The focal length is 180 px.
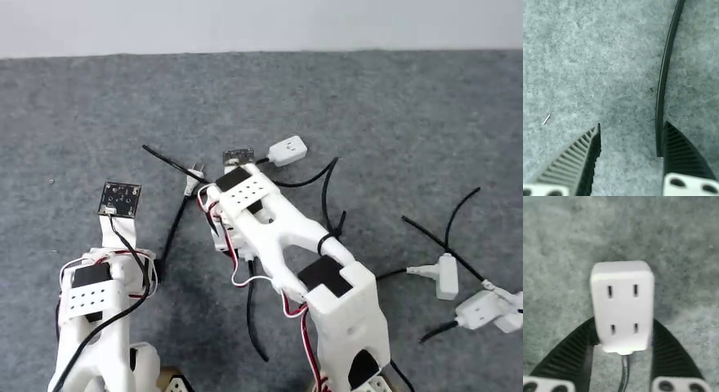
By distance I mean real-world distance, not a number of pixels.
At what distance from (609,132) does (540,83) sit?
6.8cm

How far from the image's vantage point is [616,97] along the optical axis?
0.145 metres

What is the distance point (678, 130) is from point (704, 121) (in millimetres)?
35

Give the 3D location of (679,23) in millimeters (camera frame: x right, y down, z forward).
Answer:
(44, -57, 140)

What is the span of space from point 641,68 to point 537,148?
106 mm

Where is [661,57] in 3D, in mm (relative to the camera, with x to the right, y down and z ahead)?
(31, -31, 142)

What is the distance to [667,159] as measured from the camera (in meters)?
0.092

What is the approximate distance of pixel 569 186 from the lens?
7.5cm

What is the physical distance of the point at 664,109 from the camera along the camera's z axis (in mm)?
141

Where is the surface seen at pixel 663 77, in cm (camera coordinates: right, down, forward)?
(3.2, -1.6, 14.0)

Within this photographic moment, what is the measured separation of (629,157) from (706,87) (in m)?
0.078

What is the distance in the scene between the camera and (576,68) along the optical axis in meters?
0.148

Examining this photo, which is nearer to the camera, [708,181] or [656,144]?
[708,181]

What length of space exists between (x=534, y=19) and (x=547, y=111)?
0.076 metres

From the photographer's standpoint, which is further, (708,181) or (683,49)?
(683,49)

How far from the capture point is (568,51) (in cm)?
14.8

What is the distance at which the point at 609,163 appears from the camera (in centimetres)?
14.4

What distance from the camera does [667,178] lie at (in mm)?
75

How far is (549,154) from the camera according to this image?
0.149 metres
